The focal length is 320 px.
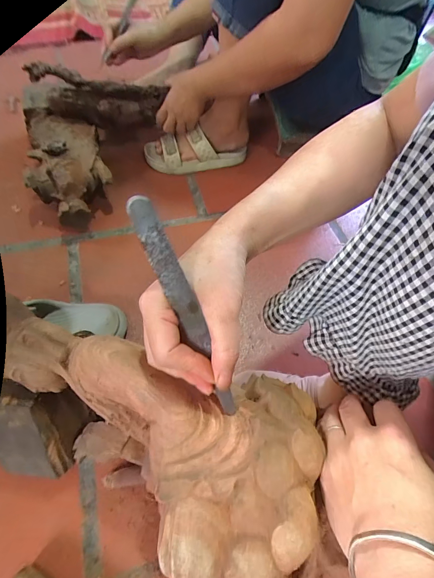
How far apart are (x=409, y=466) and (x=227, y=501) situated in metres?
0.116

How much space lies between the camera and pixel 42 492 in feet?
1.272

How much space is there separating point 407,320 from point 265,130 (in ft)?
2.513

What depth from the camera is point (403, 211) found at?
7.22 inches

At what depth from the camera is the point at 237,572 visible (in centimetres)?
19.0

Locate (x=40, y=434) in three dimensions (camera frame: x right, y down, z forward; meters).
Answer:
(-0.179, 0.149, 0.324)

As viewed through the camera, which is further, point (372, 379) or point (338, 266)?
point (372, 379)

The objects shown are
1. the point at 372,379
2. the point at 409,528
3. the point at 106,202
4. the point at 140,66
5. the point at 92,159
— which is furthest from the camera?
the point at 140,66

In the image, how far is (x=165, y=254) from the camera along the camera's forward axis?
0.700 feet

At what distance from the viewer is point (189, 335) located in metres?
0.233

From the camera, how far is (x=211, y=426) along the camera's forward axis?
0.243 metres

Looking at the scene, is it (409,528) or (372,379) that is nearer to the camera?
(409,528)

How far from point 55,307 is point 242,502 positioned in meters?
0.401

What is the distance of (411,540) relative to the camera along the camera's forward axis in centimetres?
16.5

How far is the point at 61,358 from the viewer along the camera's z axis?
0.289 metres

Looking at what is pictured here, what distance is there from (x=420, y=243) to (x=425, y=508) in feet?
0.492

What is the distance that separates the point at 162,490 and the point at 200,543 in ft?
0.149

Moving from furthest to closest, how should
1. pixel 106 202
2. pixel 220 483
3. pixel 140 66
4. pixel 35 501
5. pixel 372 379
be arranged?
pixel 140 66
pixel 106 202
pixel 35 501
pixel 372 379
pixel 220 483

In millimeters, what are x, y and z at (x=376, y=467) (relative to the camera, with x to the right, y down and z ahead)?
(101, 113, 202)

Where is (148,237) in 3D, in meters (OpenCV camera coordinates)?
(-0.045, -0.034, 0.209)

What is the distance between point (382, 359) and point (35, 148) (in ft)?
2.168

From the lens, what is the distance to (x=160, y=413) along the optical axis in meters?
0.241

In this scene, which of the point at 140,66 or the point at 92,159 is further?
the point at 140,66
